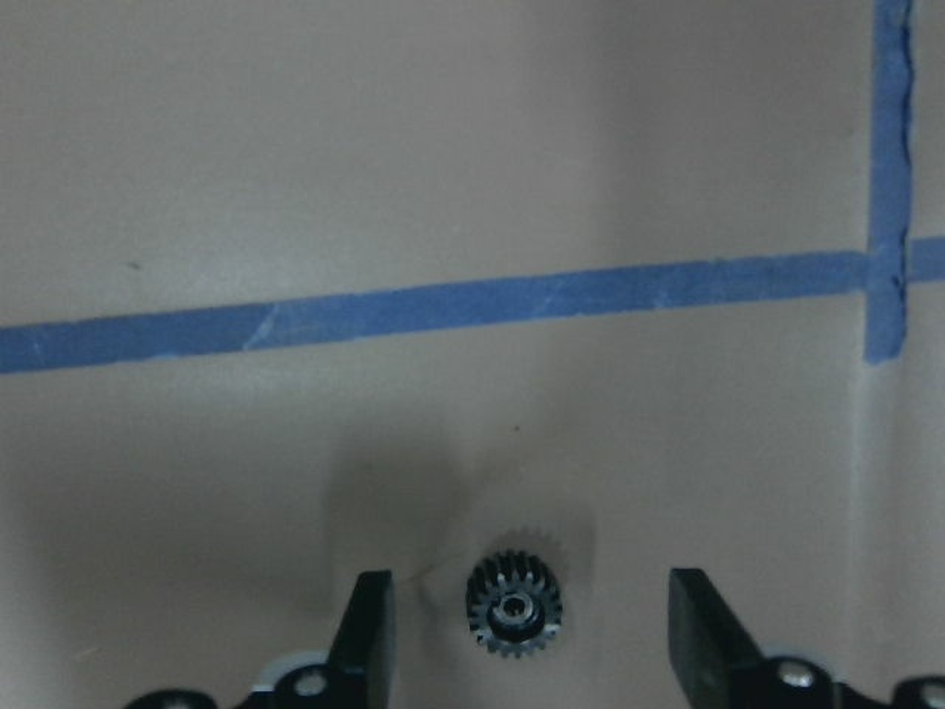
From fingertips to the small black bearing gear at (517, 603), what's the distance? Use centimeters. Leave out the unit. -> 0.5
